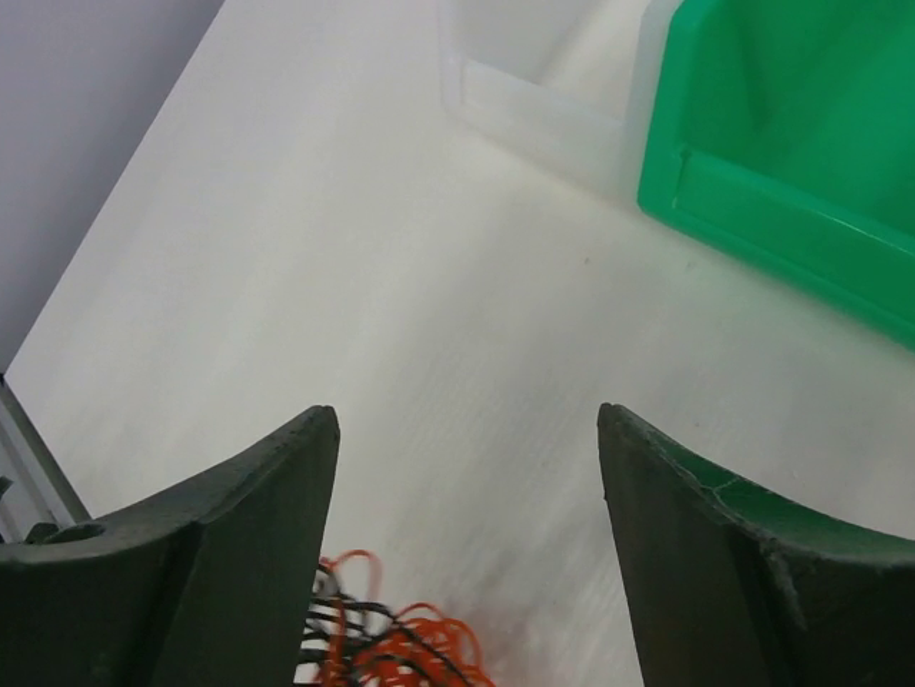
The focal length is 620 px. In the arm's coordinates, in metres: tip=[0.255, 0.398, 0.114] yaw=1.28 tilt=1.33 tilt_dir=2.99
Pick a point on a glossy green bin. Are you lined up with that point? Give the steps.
Glossy green bin: at (862, 146)
Spot straight below the gripper: (603, 484)
Gap right in the picture ≈ 0.107 m
Gap up in the picture ≈ 0.108 m
Picture right, in the arm's axes = (cos(yaw), sin(yaw)) = (cos(1.28), sin(1.28)) = (0.287, 0.958)
Picture up, in the arm's axes = (-sin(yaw), cos(yaw)) = (-0.958, 0.287)
Move = gap right * picture right + gap up * picture up = 0.107 * (0.287, 0.958) + 0.108 * (-0.958, 0.287) = (-0.073, 0.134) m
Goal = tip + move = (0.255, 0.398) + (-0.073, 0.134) = (0.182, 0.532) m
Length of the move = sqrt((-0.073)^2 + 0.134^2) = 0.153 m
Lined up (within 0.02 m)? 0.153 >= 0.02, so no
